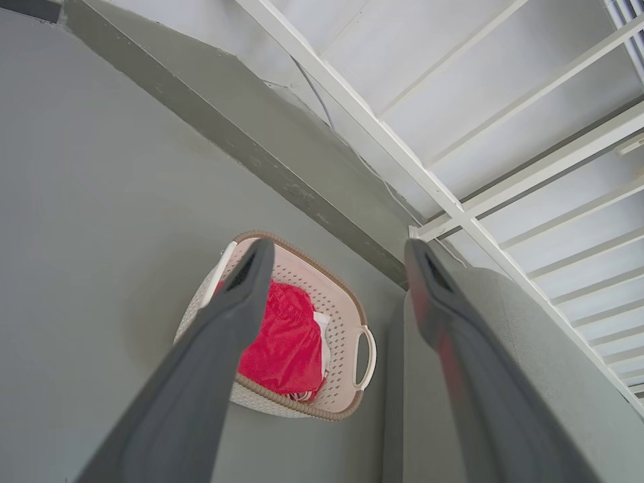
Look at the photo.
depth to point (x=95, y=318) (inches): 17.2
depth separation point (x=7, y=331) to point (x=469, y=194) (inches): 29.8
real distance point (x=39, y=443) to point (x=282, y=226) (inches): 21.1
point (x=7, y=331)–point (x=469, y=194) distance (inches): 46.9
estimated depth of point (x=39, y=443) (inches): 13.5
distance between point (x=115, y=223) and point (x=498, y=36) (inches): 38.1
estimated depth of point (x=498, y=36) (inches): 31.5
